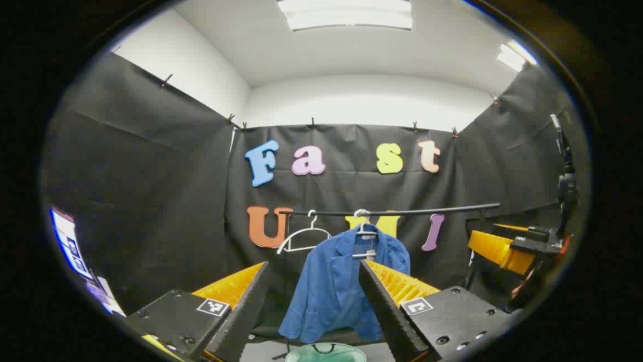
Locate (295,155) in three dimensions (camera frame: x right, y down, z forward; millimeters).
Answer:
(-158, -180, 1076)

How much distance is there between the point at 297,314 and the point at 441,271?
890mm

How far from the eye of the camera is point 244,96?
6.470 feet

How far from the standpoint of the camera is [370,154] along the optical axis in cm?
106.0

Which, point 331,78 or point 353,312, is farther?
point 331,78

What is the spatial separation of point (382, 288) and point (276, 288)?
1.054 meters

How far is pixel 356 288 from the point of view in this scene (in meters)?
0.453

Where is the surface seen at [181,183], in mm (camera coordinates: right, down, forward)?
(-695, 7, 682)

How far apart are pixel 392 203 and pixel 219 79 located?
2201 mm

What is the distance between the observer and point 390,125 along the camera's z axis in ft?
3.665

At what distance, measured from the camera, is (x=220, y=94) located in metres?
1.537

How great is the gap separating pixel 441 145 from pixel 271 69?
2151 mm

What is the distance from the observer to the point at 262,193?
3.358ft

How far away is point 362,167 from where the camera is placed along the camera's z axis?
104.3 cm

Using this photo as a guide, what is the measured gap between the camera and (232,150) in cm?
107.6

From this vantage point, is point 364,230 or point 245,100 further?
point 245,100

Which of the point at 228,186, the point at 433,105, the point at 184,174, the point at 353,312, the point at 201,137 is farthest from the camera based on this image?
the point at 433,105
